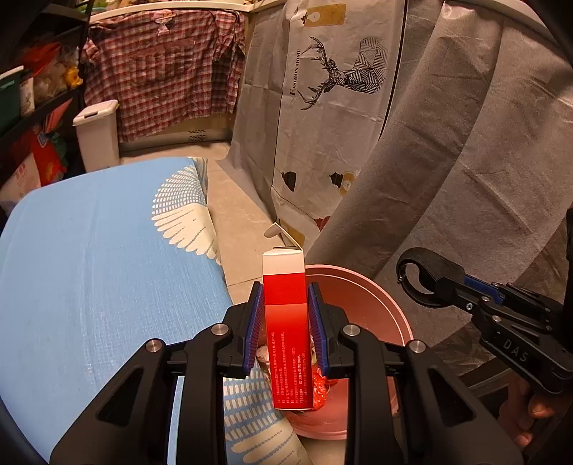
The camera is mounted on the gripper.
[INFO] the checked shirt at (172,72) to the tiled floor at (236,222) dist: 80.0 centimeters
[INFO] 3D distance between the spot at (226,219) and the spot at (248,108): 48.4 centimeters
[INFO] dist the spot at (207,292) to the spot at (125,131): 105.8 centimeters
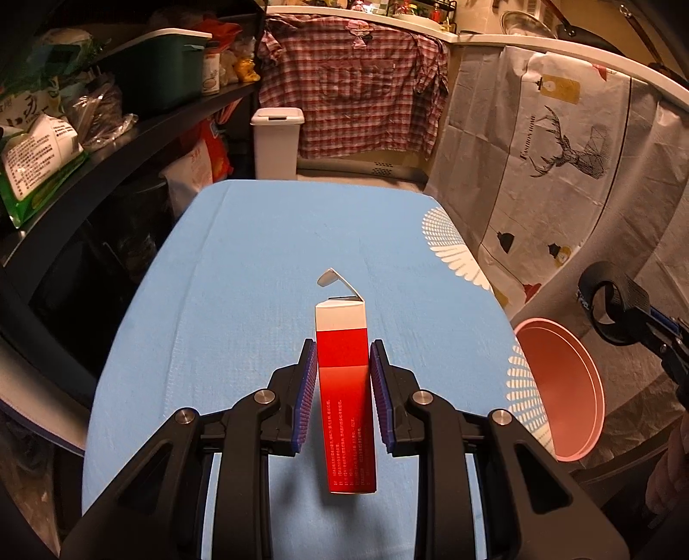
[INFO] the blue table at (258,267) to the pink bin at (560,387) dist: 56.5 centimeters
[INFO] 3D distance between the spot at (395,475) and the spot at (370,396): 11.7 centimeters
[INFO] dist the spot at (409,134) to the spot at (417,365): 112.4 centimeters
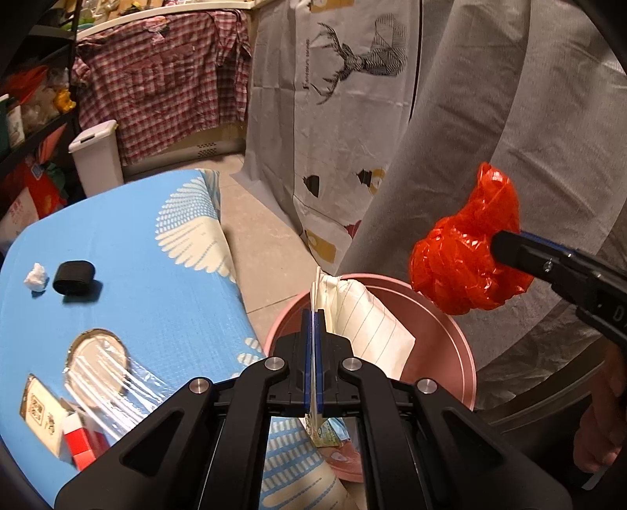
[INFO] the red bag at (466,259) to the pink bin at (466,369) dist: 20.4 centimeters
[INFO] 3D distance between the spot at (382,314) and the blue desk at (137,251): 27.3 centimeters
[INFO] dist the spot at (173,251) to the spot at (444,238): 26.3 centimeters
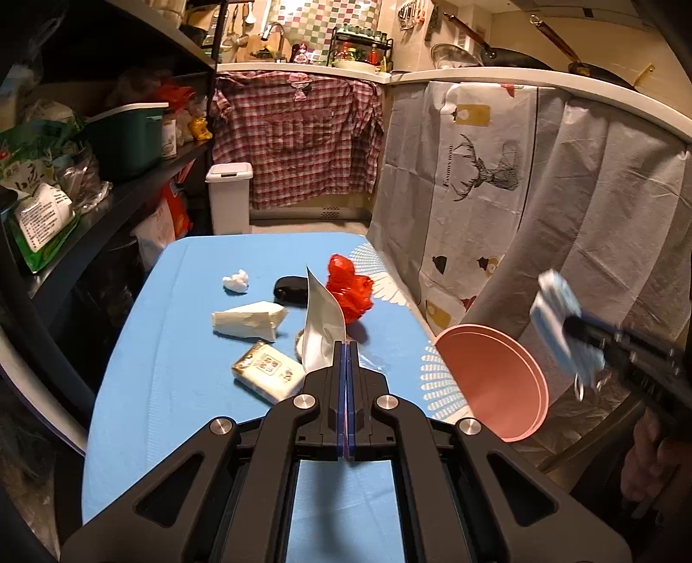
[INFO] the white tissue wad at (237,282) to the small packet at (268,375) dist: 18.6 centimeters
[INFO] 3D distance between the blue table at (173,368) and the mask at (552,326): 39.6 centimeters
[INFO] dist the spot at (150,250) to the crumpled white wrapper at (249,321): 45.1 centimeters
